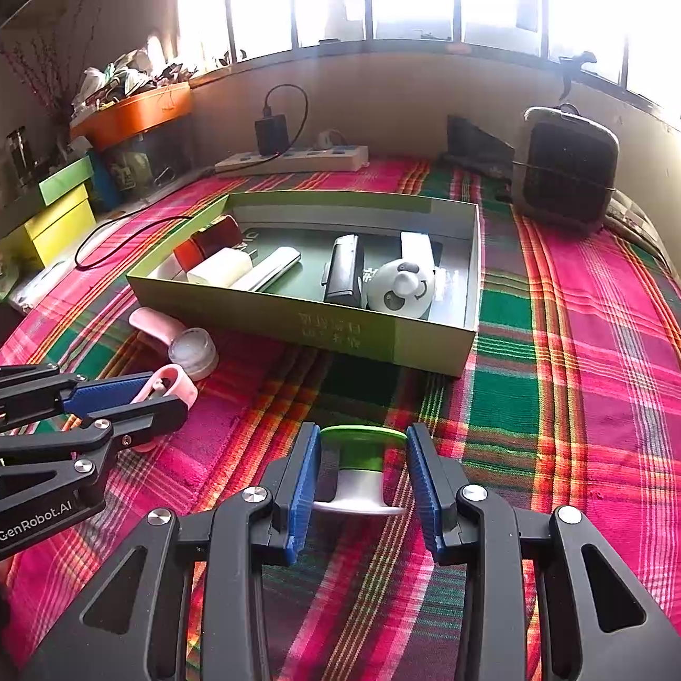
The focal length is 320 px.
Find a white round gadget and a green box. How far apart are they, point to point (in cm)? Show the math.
White round gadget: at (401, 289), depth ~ 18.0 cm
Green box: at (433, 346), depth ~ 15.1 cm
Offset in the image plane ~ 3.5 cm
Depth offset = 18.0 - 15.1 = 2.9 cm
Distance = sqrt(offset in the image plane**2 + depth offset**2) = sqrt(3.5**2 + 2.9**2) = 4.5 cm
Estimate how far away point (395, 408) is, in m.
0.15
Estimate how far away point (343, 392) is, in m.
0.16
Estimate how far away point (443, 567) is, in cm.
10.2
